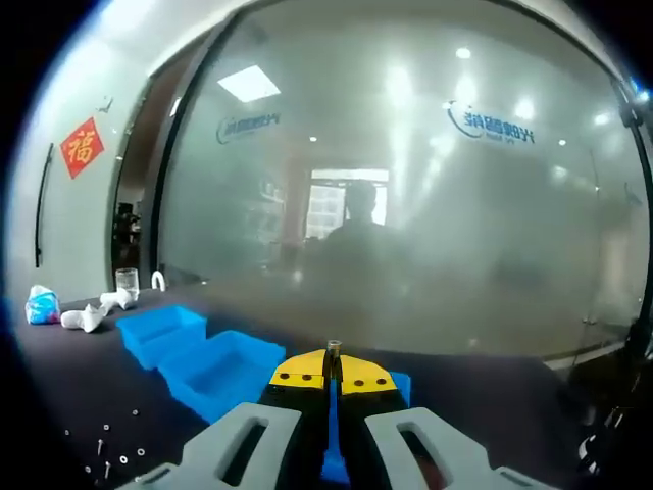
point-to-point distance the surface at column 334, row 180–the surface at column 384, row 266: 20.4 centimeters
the surface at column 321, row 69 distance from the surface at column 178, row 320: 69.6 centimeters
extra camera distance the surface at column 306, row 87 compared to the surface at column 178, row 320: 8.3 centimeters
the surface at column 334, row 180 distance from lens: 43.2 centimeters
depth at the surface at column 321, row 69: 42.0 centimeters
the surface at column 473, row 192 z-depth: 35.9 centimeters
the surface at column 384, row 266 range from camera: 41.8 centimeters
the surface at column 167, row 303 depth from viewpoint: 45.9 centimeters
